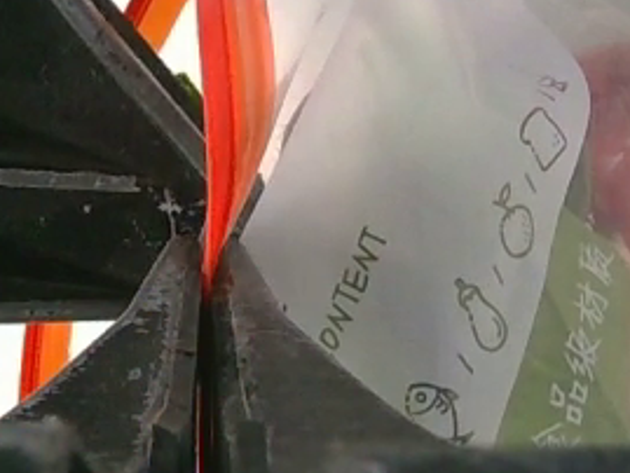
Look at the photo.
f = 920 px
Measured in 3D, the distance from point (x=146, y=434) to point (x=249, y=441) is 0.3 in.
The z-distance from the camera to point (x=162, y=165) is 6.0 in.
In this image, the depth of point (x=249, y=441) is roughly 2.8 in.
